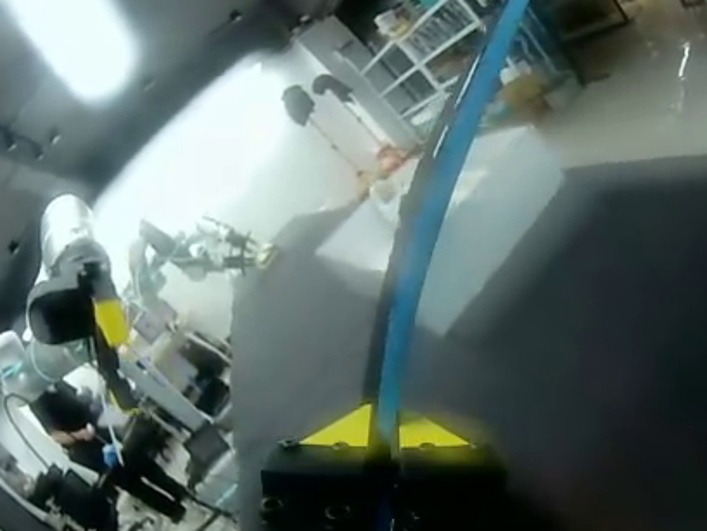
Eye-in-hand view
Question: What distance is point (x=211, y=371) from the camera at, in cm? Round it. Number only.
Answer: 422

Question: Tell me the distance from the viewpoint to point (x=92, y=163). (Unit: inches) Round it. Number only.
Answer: 142

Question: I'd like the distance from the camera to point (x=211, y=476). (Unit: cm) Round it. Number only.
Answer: 161

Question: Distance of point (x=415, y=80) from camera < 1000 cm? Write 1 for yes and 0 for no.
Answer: 1

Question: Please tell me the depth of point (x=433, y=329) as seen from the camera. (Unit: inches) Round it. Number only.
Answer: 16

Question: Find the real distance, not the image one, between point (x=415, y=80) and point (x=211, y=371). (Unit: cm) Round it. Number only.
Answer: 462

